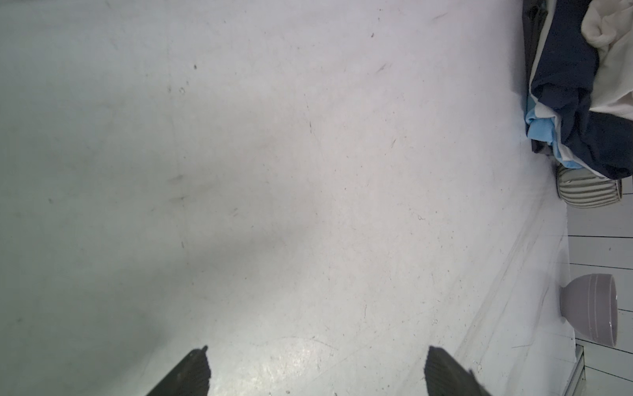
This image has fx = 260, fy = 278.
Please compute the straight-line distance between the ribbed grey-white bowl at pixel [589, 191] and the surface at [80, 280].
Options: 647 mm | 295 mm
647 mm
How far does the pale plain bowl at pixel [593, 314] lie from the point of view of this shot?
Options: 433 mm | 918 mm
433 mm
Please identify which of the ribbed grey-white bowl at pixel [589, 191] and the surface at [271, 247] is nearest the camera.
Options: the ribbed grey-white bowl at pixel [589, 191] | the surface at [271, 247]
the surface at [271, 247]
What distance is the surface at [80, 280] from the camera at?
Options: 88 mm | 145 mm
88 mm
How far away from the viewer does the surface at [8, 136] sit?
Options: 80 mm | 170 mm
80 mm
